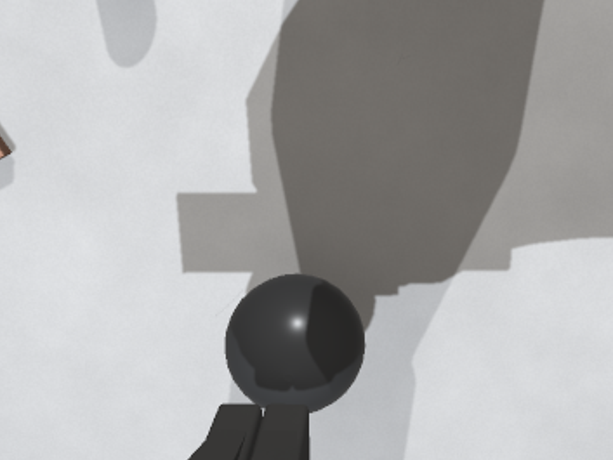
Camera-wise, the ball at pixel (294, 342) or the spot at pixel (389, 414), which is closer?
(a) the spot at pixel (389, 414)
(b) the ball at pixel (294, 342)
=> (b)
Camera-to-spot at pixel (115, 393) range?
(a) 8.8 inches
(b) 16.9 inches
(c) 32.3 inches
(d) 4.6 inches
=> (a)
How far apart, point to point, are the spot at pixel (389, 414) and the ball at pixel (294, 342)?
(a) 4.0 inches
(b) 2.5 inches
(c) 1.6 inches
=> (b)
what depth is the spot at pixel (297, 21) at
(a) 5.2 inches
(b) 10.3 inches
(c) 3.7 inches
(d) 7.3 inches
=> (d)
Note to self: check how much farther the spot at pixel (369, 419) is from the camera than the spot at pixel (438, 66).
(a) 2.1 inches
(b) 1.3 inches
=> (b)
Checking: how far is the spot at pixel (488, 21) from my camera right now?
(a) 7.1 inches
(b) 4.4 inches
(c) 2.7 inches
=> (a)
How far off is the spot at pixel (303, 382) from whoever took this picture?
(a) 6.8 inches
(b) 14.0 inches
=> (a)
